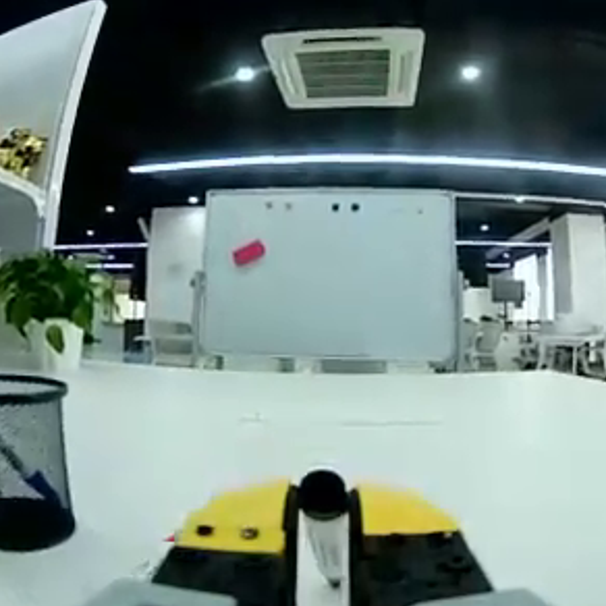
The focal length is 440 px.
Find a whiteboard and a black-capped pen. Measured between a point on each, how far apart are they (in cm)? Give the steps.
Whiteboard: at (326, 274), depth ≈ 148.7 cm
Black-capped pen: at (322, 526), depth ≈ 11.1 cm
Gap across the image ≈ 7.7 cm
Depth gap = 148.7 - 11.1 = 137.6 cm
Distance = √(gap across the image² + depth gap²) = √(7.7² + 137.6²) = 137.8 cm
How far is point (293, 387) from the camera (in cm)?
96.9
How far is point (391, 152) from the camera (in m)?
4.54
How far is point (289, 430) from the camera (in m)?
0.56
